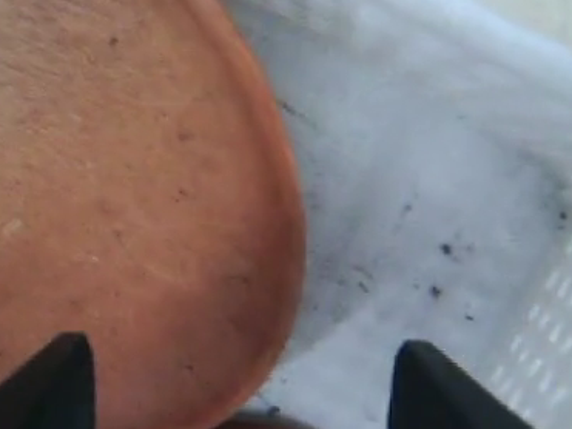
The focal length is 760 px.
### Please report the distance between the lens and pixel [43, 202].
roughly 15.8cm

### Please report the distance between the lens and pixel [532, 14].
roughly 17.9cm

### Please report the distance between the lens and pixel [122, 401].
roughly 16.3cm

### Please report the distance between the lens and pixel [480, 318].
roughly 18.9cm

